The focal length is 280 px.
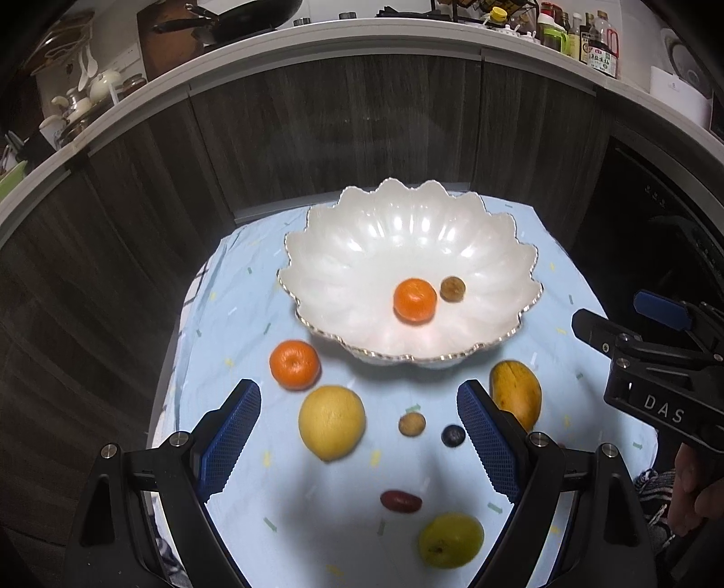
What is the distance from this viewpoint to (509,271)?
29.2 cm

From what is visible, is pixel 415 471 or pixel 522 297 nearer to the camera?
pixel 415 471

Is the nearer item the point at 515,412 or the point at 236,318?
the point at 515,412

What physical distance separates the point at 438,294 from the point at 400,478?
20.5cm

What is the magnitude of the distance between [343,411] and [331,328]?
0.092m

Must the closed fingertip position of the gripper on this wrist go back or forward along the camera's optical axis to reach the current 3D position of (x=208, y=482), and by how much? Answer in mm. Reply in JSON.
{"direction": "back", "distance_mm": 71}

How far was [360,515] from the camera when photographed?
18.2 cm

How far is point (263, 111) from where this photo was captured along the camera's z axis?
0.424m

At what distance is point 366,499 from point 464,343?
0.172 metres

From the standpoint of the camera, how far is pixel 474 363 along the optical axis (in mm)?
263

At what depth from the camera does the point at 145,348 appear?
667 mm

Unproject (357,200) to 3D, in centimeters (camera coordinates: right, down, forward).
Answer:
(-0.2, -15.1, 36.8)

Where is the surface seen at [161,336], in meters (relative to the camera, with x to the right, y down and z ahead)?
(-0.664, 0.096, 0.762)

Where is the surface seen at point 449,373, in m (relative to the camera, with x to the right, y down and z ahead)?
(0.090, 0.065, 0.260)

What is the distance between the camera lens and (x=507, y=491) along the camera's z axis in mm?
60

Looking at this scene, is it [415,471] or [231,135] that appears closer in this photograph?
[415,471]

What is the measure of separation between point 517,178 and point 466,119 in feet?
0.721

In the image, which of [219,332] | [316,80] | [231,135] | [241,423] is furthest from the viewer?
[231,135]

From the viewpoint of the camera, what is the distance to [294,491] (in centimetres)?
19.8

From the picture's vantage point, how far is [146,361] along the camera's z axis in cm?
66.6

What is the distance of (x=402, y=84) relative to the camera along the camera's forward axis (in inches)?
15.97

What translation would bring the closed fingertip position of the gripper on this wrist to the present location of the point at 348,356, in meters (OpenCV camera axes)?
(-0.011, 0.015, 0.152)

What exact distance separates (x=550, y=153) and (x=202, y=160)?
83.7 cm

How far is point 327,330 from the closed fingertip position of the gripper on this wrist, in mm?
131

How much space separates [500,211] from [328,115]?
14.64 inches

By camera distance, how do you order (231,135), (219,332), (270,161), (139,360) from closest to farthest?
(219,332)
(231,135)
(270,161)
(139,360)

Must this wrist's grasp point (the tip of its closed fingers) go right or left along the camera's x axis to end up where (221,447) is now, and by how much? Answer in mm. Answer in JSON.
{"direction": "left", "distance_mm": 42}
